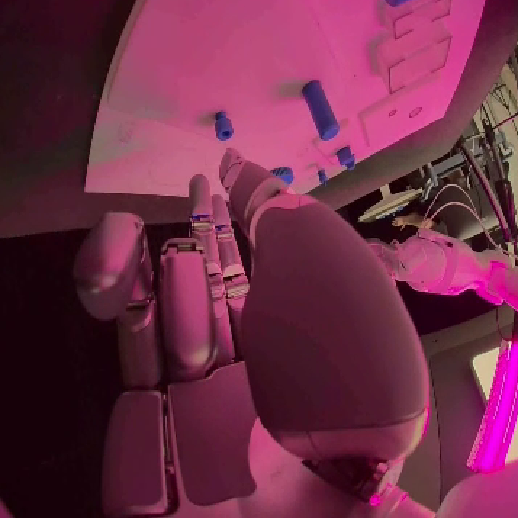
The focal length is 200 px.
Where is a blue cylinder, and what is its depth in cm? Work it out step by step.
Location: (327, 125)
Endpoints: (309, 82), (331, 137)
Size in the image = √((331 - 309)² + (137 - 82)²) = 59 px
Physical size ≈ 4.1 cm
Depth = focal length × physical size / size in the image = 200 × 4.1 / 59 = 13.9 cm
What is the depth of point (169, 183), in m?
0.21
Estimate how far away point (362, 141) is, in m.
0.27
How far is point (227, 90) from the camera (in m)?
0.13
